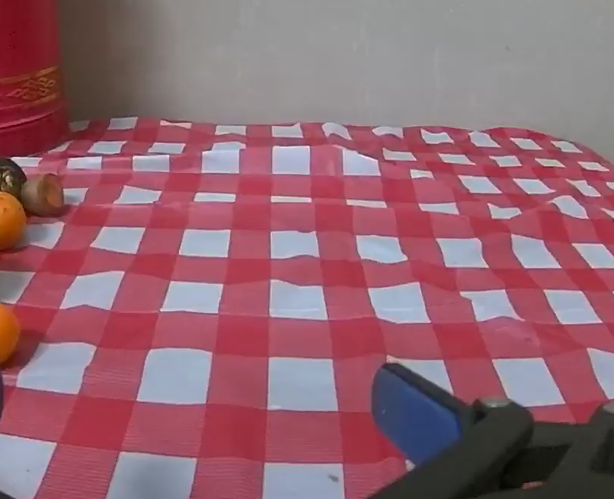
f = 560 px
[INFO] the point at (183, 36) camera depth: 55.9 cm
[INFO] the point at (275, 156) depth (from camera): 45.3 cm
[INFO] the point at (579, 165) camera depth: 54.7 cm
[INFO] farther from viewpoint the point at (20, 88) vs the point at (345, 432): the point at (20, 88)
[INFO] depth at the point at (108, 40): 55.3 cm
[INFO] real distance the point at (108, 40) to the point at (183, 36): 8.3 cm
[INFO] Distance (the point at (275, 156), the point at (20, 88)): 23.4 cm
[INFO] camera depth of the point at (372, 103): 60.9 cm
